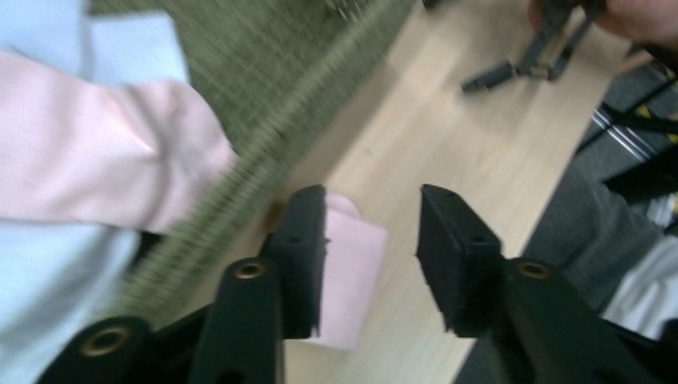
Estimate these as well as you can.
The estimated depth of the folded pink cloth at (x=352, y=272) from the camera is 24 centimetres.
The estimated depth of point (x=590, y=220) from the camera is 38 centimetres.
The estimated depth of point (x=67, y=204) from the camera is 17 centimetres.
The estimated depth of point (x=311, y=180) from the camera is 25 centimetres.
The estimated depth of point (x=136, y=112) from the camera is 19 centimetres.
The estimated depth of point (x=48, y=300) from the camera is 16 centimetres.
